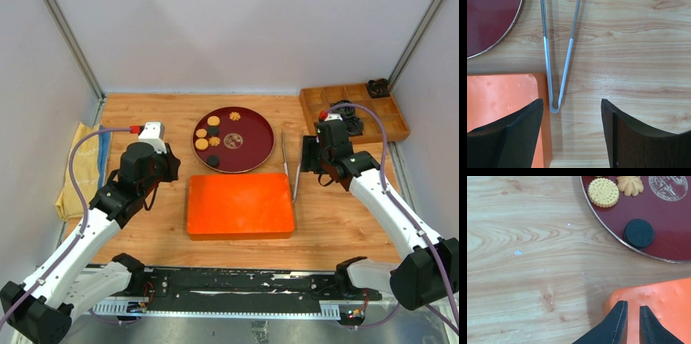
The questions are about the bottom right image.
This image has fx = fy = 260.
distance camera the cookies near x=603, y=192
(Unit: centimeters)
It's roughly 40 cm from the lens.
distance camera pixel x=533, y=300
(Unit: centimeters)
It's roughly 36 cm from the lens.
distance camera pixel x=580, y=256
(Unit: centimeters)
It's roughly 38 cm from the lens.
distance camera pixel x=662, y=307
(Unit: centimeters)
It's roughly 29 cm from the lens.
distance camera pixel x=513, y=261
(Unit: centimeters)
It's roughly 38 cm from the lens.
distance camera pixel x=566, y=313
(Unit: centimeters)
It's roughly 36 cm from the lens.
